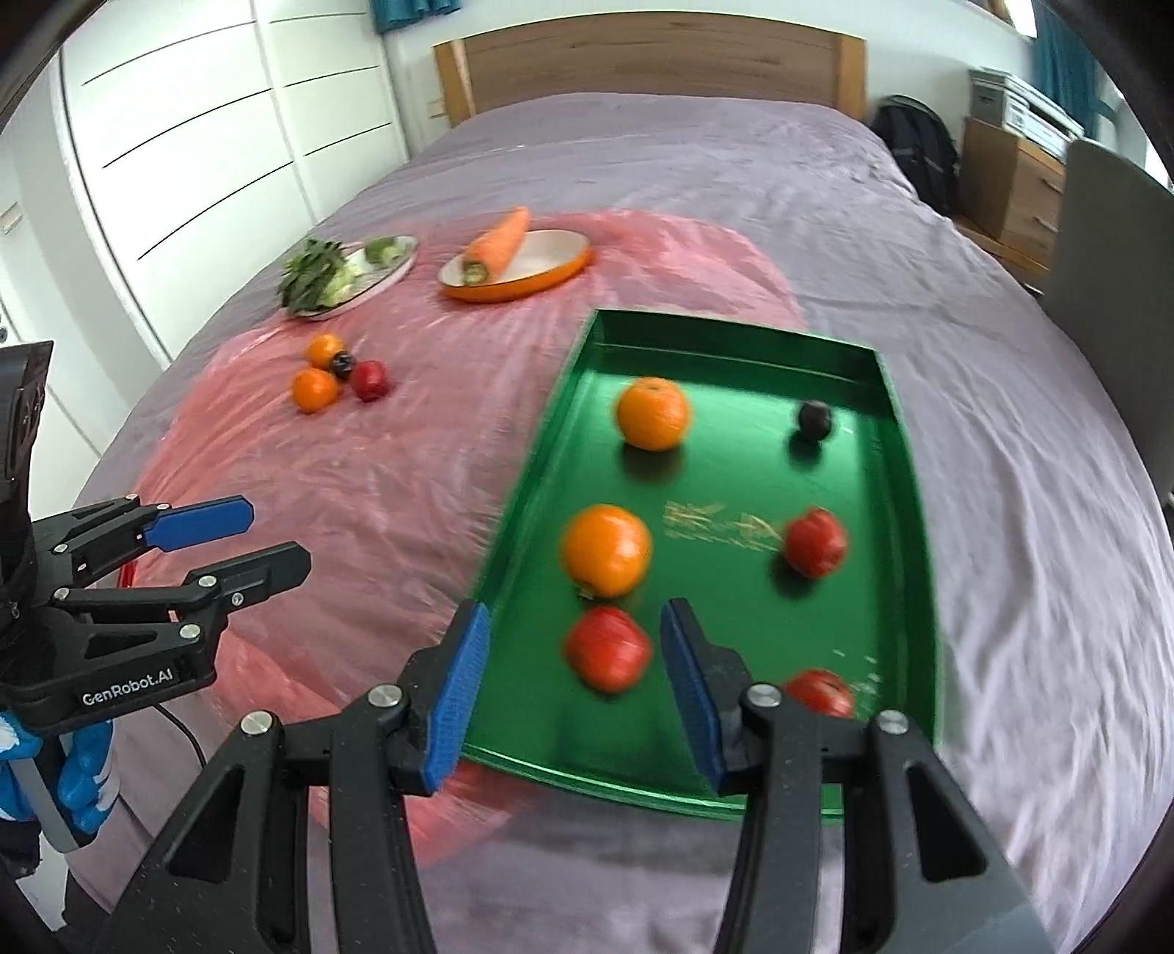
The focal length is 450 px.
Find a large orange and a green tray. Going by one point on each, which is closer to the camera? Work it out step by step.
Large orange: at (605, 541), depth ≈ 19.8 cm
Green tray: at (715, 501), depth ≈ 24.2 cm
Depths: 19.8 < 24.2
Answer: large orange
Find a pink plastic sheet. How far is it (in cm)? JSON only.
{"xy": [393, 492], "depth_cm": 27.0}
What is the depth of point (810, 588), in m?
0.20
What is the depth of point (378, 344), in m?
0.40
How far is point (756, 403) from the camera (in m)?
0.28
